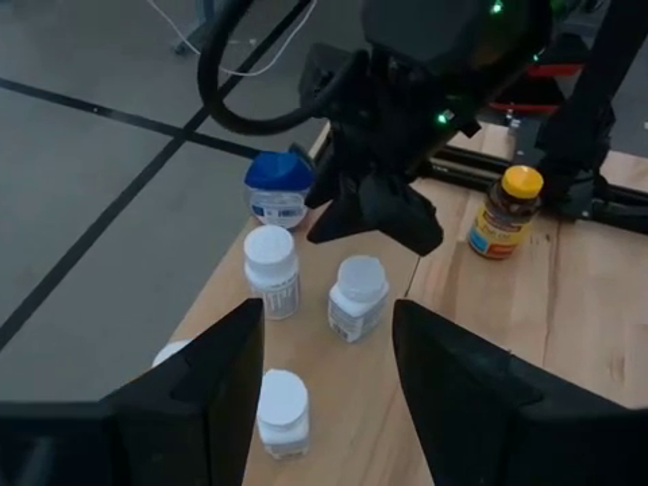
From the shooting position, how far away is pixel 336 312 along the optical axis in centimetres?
37.9

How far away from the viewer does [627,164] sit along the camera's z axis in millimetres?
790

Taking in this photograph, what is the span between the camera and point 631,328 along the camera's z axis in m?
0.600

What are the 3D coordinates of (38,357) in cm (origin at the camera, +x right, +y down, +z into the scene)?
(-93.8, 37.5, 136.4)

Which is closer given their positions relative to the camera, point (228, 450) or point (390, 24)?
point (228, 450)

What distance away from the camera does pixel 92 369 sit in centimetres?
134.9

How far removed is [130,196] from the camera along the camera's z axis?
1.843 metres

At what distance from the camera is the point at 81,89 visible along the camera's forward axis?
234.6 cm

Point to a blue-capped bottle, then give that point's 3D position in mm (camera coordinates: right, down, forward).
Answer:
(276,188), at (-49, -55, 441)

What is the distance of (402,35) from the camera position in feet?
0.720

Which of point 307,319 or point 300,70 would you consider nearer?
point 307,319

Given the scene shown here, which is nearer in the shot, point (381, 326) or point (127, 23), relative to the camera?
point (381, 326)

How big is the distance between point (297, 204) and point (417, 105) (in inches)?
8.25

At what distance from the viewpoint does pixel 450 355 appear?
0.256 ft

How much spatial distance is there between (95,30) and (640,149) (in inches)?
124.83

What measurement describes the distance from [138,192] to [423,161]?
179.0cm

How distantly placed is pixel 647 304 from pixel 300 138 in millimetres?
1689

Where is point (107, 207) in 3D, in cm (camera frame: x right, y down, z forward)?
(-92.1, -15.2, 179.5)
